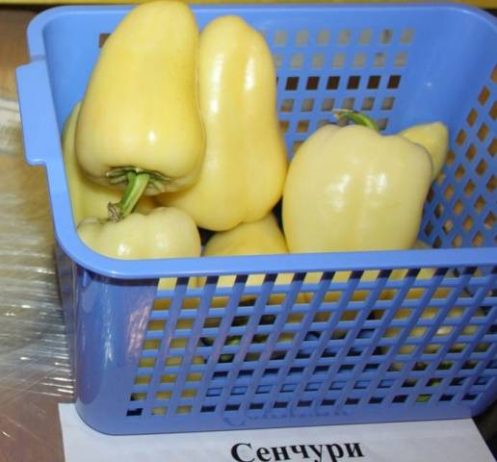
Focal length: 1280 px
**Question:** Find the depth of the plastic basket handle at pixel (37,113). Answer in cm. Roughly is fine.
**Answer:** The depth is 70 cm.

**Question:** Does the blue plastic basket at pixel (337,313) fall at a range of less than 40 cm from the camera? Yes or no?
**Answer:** No

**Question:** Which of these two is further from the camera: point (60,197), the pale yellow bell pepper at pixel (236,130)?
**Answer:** The pale yellow bell pepper at pixel (236,130), I'd say.

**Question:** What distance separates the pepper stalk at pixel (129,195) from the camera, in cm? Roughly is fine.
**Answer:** The depth is 74 cm.

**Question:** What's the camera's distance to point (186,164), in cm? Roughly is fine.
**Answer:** About 74 cm from the camera.

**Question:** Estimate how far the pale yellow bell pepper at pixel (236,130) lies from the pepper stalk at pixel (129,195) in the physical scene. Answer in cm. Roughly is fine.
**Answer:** Roughly 9 cm in a straight line.

